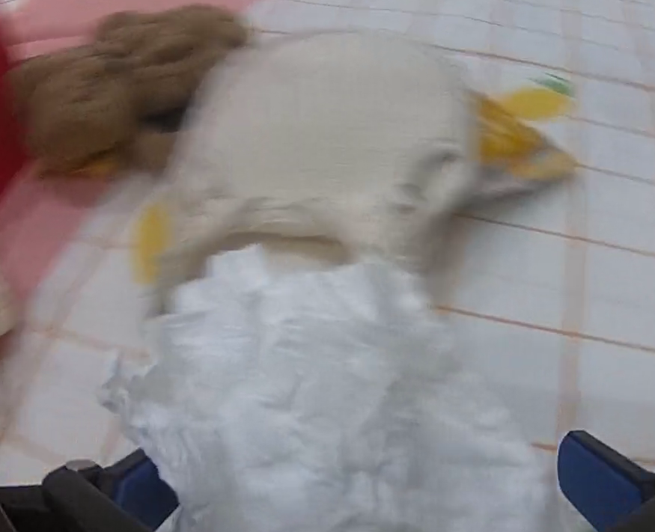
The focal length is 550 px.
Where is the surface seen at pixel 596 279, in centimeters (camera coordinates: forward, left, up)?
(19.2, -10.0, -0.4)

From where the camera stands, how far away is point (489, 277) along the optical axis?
0.198 metres

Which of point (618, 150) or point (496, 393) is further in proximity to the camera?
point (618, 150)

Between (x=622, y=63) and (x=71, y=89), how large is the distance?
11.60 inches

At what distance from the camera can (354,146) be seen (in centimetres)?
20.8

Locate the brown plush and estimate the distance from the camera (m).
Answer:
[128, 88], 0.238 m

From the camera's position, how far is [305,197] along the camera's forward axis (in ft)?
0.646

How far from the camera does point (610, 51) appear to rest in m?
0.294

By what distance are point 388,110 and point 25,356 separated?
0.570ft

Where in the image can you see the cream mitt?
(314, 133)

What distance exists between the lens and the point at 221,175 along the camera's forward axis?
0.703 ft

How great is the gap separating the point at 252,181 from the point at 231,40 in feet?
0.344

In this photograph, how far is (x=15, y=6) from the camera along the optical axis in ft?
1.462

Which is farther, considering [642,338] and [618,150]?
[618,150]

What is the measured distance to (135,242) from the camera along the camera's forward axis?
0.228 meters

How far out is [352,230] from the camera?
183 millimetres

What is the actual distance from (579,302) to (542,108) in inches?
4.66

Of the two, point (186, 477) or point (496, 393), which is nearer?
point (186, 477)

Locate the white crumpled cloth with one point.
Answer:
[329,395]

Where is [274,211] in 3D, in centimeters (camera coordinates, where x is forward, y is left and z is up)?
(19.5, 1.9, 1.9)
